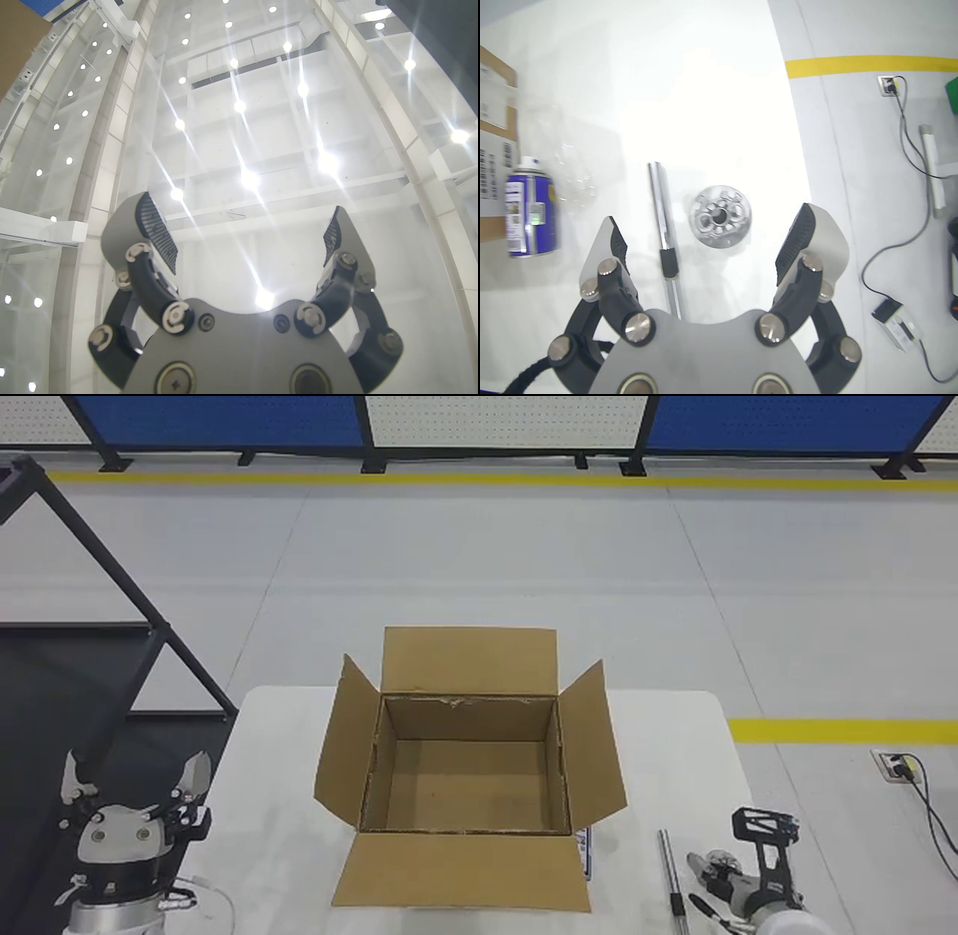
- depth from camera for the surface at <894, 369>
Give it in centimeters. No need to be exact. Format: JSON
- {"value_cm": 75}
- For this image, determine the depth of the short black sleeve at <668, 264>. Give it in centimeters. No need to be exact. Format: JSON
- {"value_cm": 21}
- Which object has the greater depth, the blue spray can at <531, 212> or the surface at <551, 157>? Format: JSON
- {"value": "surface at <551, 157>"}
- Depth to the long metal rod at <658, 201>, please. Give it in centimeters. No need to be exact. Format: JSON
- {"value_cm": 22}
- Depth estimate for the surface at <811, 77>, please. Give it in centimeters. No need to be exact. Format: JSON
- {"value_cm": 83}
